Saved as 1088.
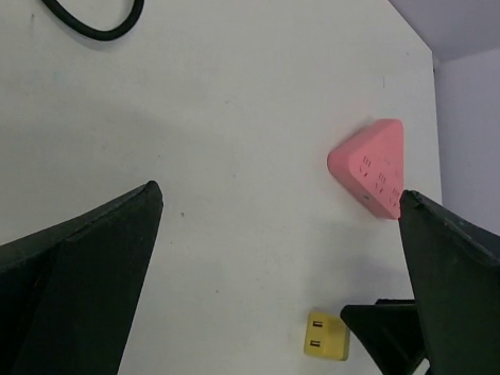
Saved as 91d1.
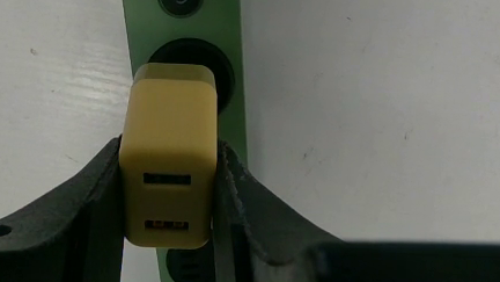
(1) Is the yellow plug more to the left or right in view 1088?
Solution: Right
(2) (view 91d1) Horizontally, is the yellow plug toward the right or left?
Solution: Left
